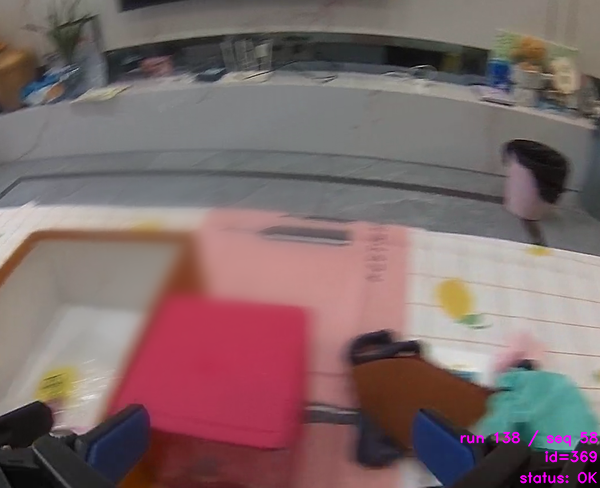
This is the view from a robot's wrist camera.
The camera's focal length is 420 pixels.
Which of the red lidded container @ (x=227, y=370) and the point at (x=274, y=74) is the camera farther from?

the point at (x=274, y=74)

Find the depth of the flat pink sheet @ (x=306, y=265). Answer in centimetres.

52 centimeters

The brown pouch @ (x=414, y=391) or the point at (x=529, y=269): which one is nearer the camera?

the brown pouch @ (x=414, y=391)

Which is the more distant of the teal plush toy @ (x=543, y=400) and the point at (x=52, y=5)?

the point at (x=52, y=5)

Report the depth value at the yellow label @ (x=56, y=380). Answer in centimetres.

38 centimeters

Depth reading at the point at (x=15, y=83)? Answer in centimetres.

182 centimeters

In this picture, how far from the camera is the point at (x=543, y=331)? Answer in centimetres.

43 centimeters

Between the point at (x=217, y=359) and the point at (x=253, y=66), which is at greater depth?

the point at (x=253, y=66)

